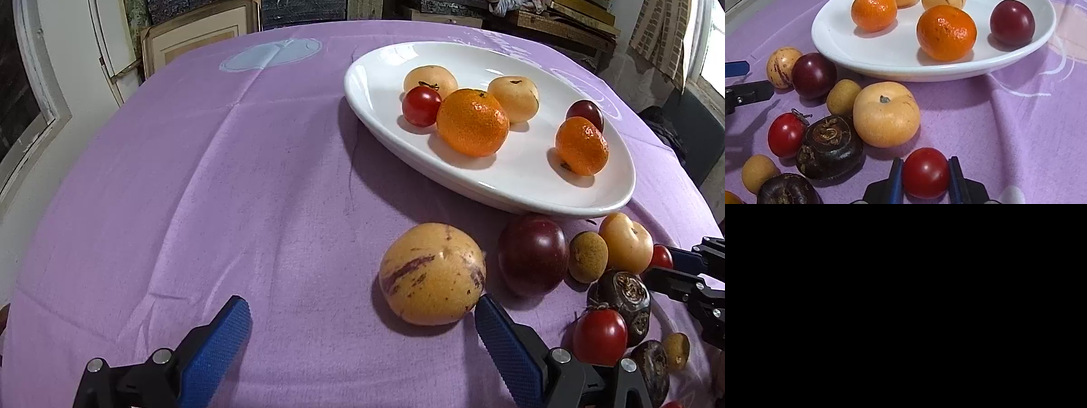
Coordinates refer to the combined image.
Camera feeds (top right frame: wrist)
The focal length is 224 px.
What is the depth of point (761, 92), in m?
0.164
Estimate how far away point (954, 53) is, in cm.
16.3
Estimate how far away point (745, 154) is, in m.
0.153
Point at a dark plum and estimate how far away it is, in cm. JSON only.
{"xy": [1012, 23], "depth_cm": 16.4}
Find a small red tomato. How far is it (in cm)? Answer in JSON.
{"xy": [926, 173], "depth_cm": 10.7}
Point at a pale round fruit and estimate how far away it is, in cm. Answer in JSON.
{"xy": [886, 114], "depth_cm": 12.6}
